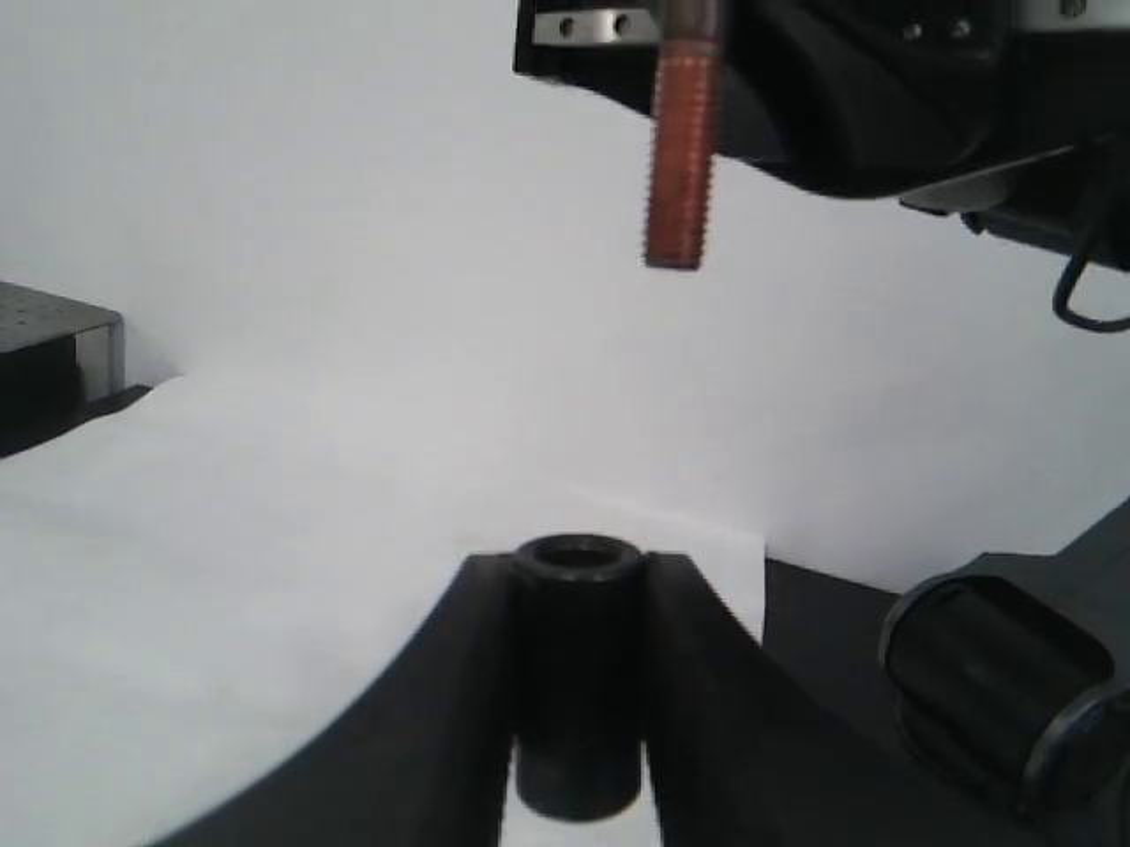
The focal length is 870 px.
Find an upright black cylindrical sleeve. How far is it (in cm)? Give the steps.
Position in the image: (572, 704)
Edge pixels: (518, 677), (643, 677)
Apparent span = 643 - 518 = 125 px
Physical span ≈ 1.5 cm
Distance from the camera = focal length · physical span / apparent span = 870 · 1.5 / 125 = 10.4 cm
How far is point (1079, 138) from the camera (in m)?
0.159
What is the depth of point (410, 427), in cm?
80.0
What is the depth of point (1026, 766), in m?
0.353
